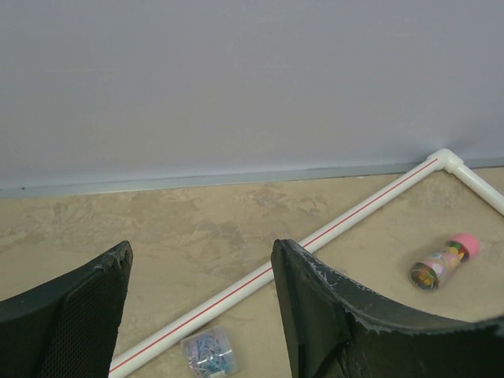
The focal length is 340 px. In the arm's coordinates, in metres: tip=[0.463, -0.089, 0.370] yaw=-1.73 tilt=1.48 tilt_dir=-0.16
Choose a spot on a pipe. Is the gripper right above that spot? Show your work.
Pipe: at (192, 320)
Going straight down, the gripper lands: below the picture
Error right in the picture ≈ -0.009 m
Error up in the picture ≈ 0.065 m
Picture right, in the arm's axes = (cos(yaw), sin(yaw)) = (cos(-1.73), sin(-1.73)) = (-0.159, -0.987)
Picture up, in the arm's axes = (-sin(yaw), cos(yaw)) = (0.987, -0.159)
Move = error right × picture right + error up × picture up = -0.009 × (-0.159, -0.987) + 0.065 × (0.987, -0.159) = (0.066, -0.001) m
Target = tip + move = (0.463, -0.089) + (0.066, -0.001) = (0.529, -0.090) m
Length of the move = √(0.066² + (-0.001)²) = 0.066 m
Lined up (within 0.02 m)? 0.066 ≥ 0.02, so no
